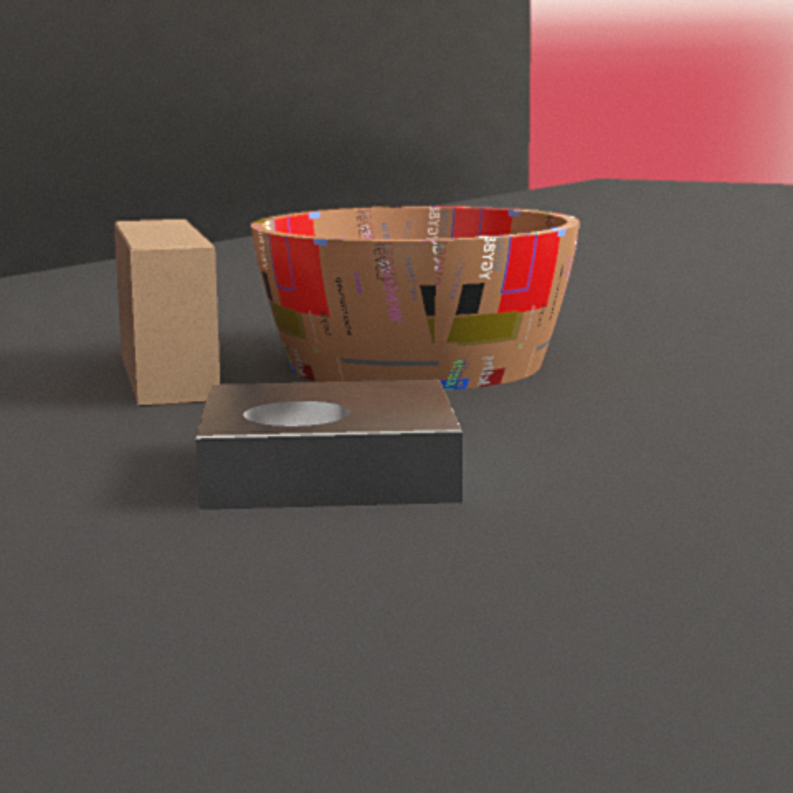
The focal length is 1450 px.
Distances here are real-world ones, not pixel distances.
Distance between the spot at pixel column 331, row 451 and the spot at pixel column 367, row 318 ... 6 inches
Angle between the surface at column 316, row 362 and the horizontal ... 72°
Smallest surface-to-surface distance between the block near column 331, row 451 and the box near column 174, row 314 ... 3 inches
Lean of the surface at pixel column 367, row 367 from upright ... 18°
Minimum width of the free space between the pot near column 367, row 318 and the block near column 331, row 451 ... 3 inches
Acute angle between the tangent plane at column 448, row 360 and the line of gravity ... 17°
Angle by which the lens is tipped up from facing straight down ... 77°
